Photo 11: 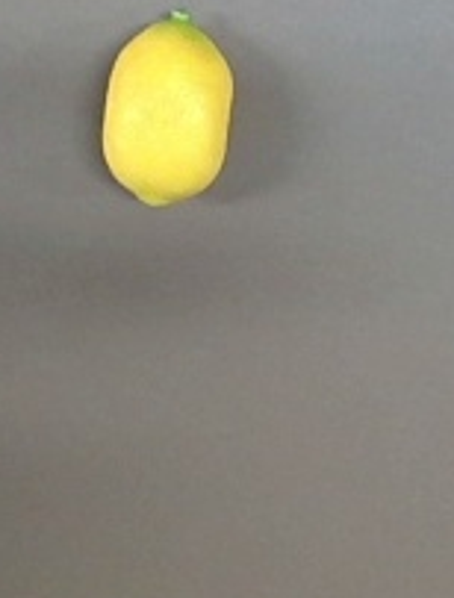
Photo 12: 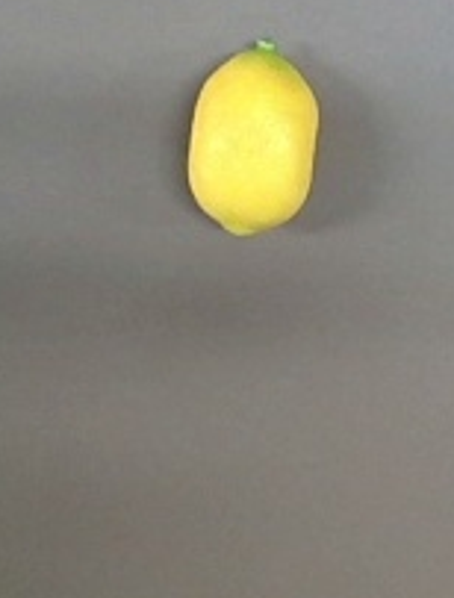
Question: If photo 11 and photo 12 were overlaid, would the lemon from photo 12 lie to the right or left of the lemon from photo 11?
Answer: right

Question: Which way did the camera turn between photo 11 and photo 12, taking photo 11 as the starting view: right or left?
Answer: left

